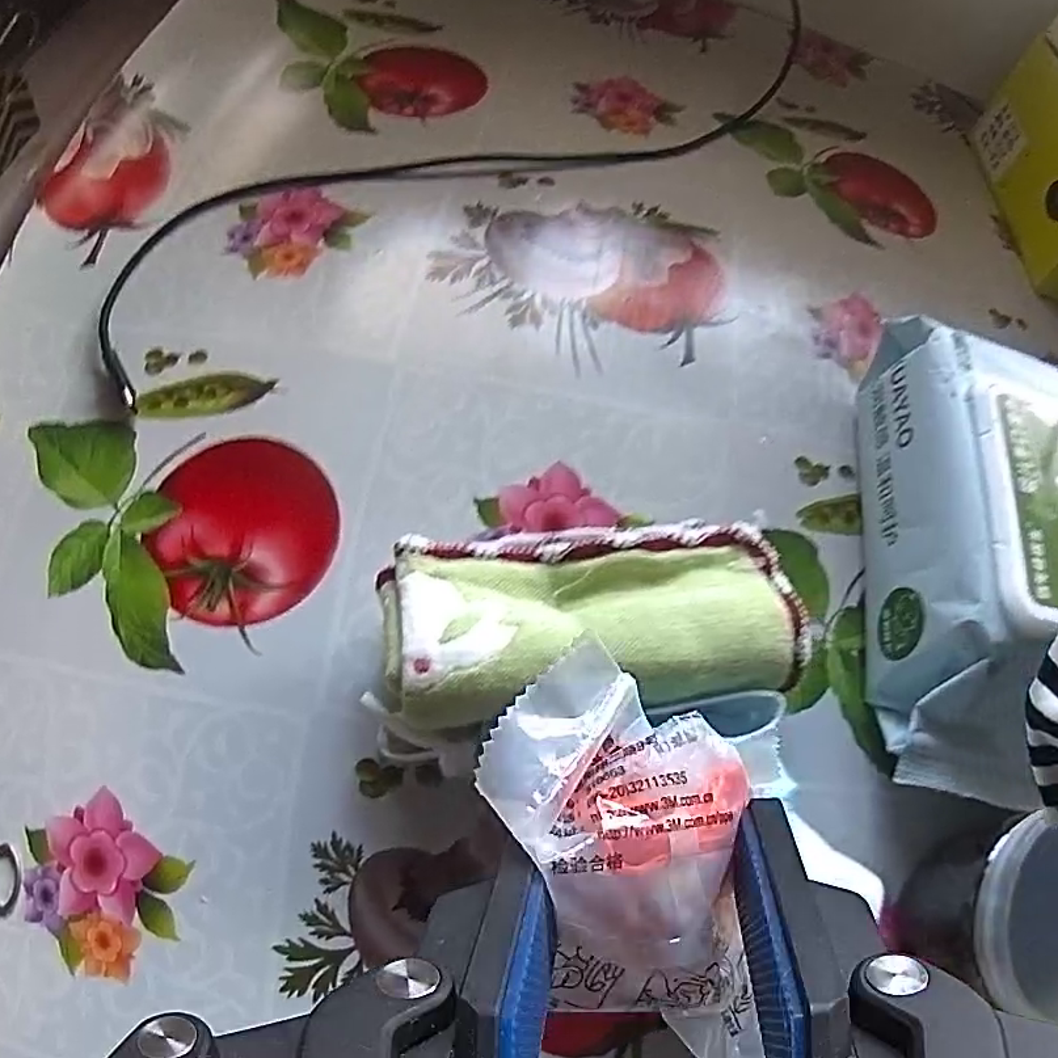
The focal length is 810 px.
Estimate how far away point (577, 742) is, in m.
0.112
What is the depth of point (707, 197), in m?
0.339
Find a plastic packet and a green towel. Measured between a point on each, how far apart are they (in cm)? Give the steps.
Plastic packet: at (628, 813), depth ≈ 10.8 cm
Green towel: at (700, 611), depth ≈ 21.9 cm
Difference across the image ≈ 3.4 cm
Depth difference = 21.9 − 10.8 = 11.1 cm
Total distance = √(difference across the image² + depth difference²) = √(3.4² + 11.1²) = 11.6 cm
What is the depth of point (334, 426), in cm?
25.6
